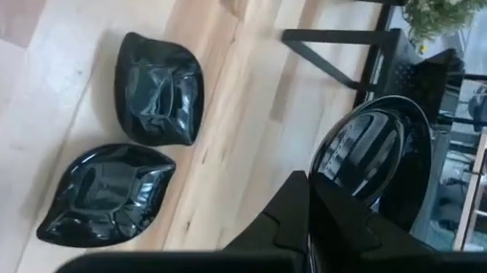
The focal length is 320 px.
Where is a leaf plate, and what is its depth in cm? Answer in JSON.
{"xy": [108, 193], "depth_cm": 25.1}
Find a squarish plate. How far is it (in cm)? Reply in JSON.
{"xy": [158, 87], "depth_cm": 27.3}
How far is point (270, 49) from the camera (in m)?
0.406
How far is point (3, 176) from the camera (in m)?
0.219
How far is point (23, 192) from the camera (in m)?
0.229
